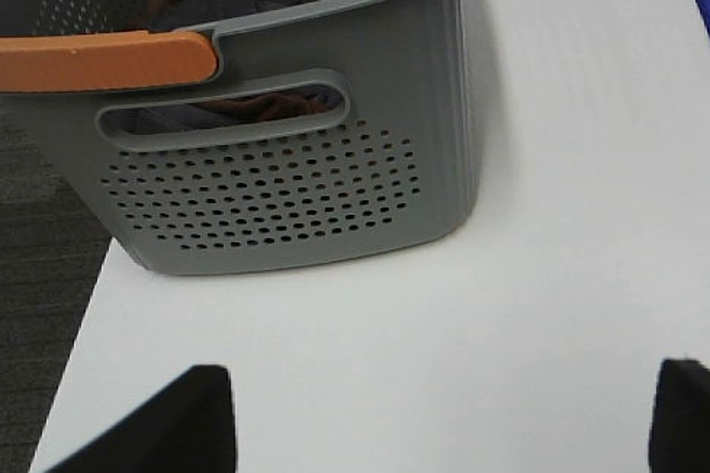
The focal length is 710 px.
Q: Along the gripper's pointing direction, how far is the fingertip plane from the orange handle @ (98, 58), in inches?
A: 8.5 inches forward.
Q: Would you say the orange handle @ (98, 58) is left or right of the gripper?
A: Left, no doubt.
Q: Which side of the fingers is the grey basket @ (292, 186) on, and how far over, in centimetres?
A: About 7.8 centimetres to the left.
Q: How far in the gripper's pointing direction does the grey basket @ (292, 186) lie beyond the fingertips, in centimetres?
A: About 27.6 centimetres.
